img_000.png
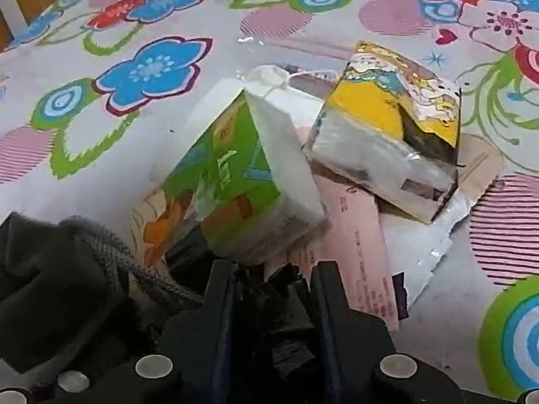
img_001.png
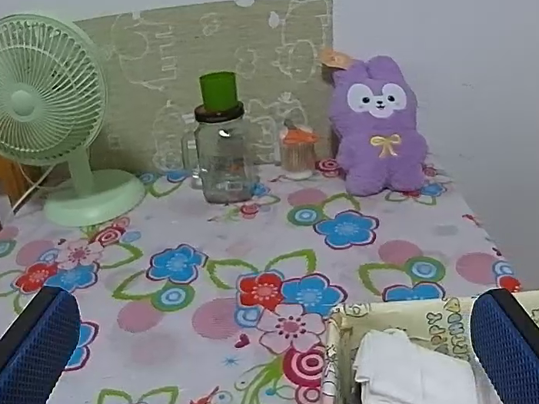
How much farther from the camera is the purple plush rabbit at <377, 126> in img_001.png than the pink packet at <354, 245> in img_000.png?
0.530 m
